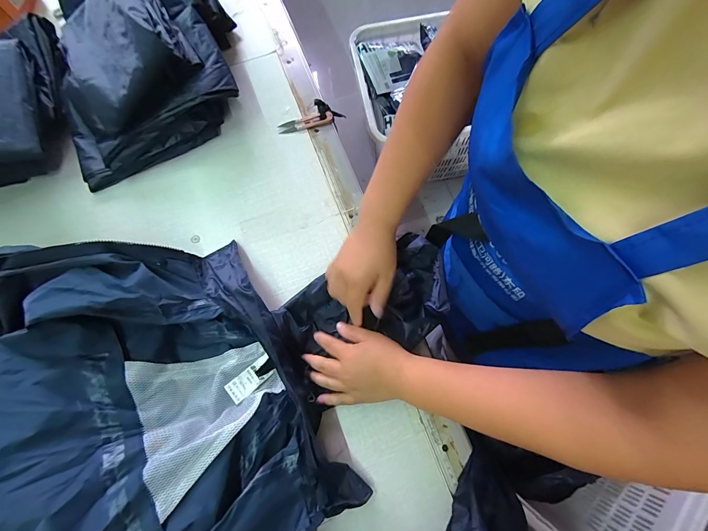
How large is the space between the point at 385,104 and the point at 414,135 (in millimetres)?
1130

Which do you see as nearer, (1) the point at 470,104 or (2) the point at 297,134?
(1) the point at 470,104

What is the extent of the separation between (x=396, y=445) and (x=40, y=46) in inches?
37.33

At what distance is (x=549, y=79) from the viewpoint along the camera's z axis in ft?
0.649

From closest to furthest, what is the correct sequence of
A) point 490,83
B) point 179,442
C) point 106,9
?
point 490,83, point 179,442, point 106,9

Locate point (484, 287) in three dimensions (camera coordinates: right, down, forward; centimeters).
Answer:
(18.4, 3.1, 43.9)

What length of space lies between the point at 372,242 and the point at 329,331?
0.157 metres

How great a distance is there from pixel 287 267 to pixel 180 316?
0.166 meters

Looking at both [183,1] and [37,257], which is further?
[183,1]

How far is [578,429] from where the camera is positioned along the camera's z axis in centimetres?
25.6

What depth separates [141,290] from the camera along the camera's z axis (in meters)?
0.416

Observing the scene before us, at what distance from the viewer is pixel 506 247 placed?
10.42 inches

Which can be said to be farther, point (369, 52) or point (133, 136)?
point (369, 52)

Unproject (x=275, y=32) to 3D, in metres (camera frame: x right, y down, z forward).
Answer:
(-0.177, -0.526, 0.703)

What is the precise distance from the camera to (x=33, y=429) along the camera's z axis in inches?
14.22

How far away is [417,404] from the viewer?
364mm

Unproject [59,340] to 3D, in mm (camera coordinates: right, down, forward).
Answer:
(-385, 98, 408)

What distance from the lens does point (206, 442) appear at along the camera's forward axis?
1.238 feet

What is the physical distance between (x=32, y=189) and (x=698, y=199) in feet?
2.787

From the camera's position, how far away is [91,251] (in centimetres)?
42.1

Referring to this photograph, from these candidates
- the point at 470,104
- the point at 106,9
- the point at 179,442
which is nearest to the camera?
the point at 470,104

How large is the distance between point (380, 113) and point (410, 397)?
1234 mm

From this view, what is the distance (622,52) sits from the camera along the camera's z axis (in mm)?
168
